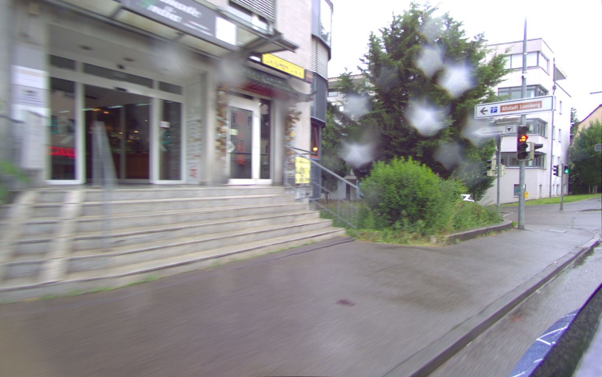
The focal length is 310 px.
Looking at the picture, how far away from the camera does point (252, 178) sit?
9074 millimetres

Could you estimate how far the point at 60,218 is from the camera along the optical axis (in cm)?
405

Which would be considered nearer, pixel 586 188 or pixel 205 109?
pixel 205 109

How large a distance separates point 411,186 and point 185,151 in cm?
610

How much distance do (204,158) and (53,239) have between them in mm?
4367

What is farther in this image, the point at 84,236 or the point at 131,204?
the point at 131,204

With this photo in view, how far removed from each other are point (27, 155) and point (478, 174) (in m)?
28.2

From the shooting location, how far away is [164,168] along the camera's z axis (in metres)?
9.34

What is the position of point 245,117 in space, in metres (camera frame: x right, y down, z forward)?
(-1.48, -1.86, 8.99)

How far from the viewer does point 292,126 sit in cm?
954

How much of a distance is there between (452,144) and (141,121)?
39.0 feet

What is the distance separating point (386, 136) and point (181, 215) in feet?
40.4

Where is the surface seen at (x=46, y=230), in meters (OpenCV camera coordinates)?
(-3.20, 0.55, 3.98)

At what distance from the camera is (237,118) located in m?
8.67

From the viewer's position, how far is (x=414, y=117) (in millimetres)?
13108

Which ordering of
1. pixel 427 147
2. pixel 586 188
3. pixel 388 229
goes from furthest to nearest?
pixel 586 188, pixel 427 147, pixel 388 229

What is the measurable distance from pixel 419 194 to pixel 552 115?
32027 millimetres

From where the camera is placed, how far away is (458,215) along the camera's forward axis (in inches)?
351

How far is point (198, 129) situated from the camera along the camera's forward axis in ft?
26.8

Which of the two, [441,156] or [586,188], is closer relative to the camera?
[441,156]

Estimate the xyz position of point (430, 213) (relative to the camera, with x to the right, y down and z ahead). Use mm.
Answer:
(3341, 685, 7764)

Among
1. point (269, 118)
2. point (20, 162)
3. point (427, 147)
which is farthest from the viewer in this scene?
point (427, 147)

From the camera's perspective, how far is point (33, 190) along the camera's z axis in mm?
5222
